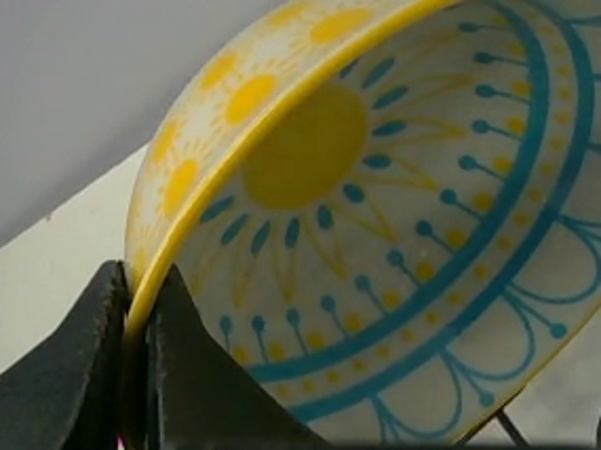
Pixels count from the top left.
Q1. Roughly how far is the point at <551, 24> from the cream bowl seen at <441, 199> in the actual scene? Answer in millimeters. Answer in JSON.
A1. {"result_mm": 53}

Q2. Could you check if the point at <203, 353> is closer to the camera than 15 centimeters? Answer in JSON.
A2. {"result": true}

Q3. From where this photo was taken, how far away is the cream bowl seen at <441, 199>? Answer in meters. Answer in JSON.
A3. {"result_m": 0.195}

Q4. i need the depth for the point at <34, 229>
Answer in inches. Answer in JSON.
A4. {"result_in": 23.3}

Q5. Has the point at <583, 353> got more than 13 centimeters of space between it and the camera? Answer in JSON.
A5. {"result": true}

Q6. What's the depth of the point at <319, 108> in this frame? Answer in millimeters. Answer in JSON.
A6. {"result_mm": 173}

